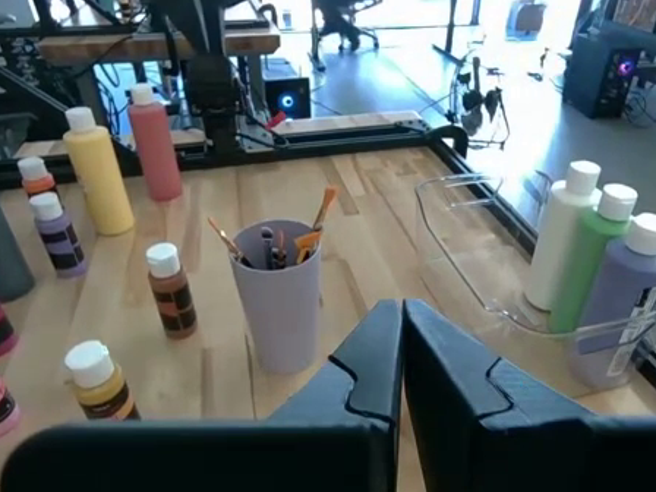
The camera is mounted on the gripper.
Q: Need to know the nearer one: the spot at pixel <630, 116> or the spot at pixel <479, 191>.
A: spot at pixel <479, 191>
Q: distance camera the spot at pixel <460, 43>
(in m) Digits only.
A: 4.56
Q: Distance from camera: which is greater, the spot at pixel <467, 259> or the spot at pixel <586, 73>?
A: spot at pixel <586, 73>
